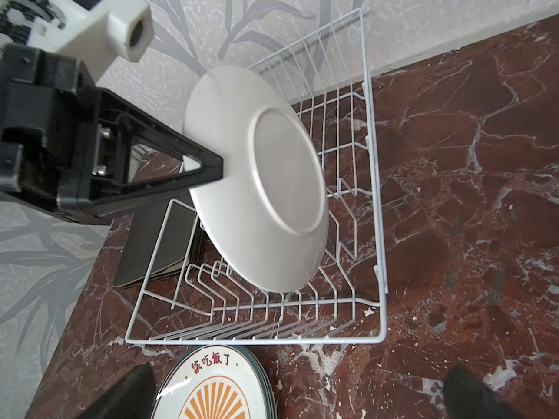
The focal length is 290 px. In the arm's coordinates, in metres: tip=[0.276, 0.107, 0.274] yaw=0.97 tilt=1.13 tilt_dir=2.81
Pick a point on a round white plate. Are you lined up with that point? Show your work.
Round white plate: at (263, 174)
Where the gripper would land, going straight down: (427, 407)
Offset right in the image ~ -0.053 m
Offset up in the image ~ 0.141 m
Image right, in the arm's axes = (cos(yaw), sin(yaw)) = (cos(0.97), sin(0.97)) = (0.565, 0.825)
Image up, in the arm's axes = (-sin(yaw), cos(yaw)) = (-0.825, 0.565)
Move = offset right * image right + offset up * image up = -0.053 * (0.565, 0.825) + 0.141 * (-0.825, 0.565) = (-0.146, 0.036) m
Goal = tip + move = (0.276, 0.107) + (-0.146, 0.036) = (0.130, 0.143) m
Length of the move = sqrt((-0.146)**2 + 0.036**2) = 0.150 m
Lined up (within 0.02 m)? 0.150 >= 0.02, so no
